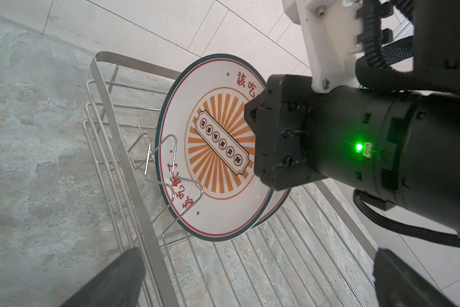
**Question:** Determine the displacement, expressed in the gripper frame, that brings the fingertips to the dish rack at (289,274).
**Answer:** right: 5.4 cm, down: 28.0 cm and forward: 17.9 cm

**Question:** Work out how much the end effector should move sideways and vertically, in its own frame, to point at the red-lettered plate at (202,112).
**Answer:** left: 5.9 cm and down: 2.8 cm

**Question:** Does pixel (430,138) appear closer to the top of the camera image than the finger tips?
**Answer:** yes

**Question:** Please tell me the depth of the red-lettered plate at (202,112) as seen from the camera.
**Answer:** 27.8 cm

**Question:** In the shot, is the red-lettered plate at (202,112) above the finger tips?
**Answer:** yes

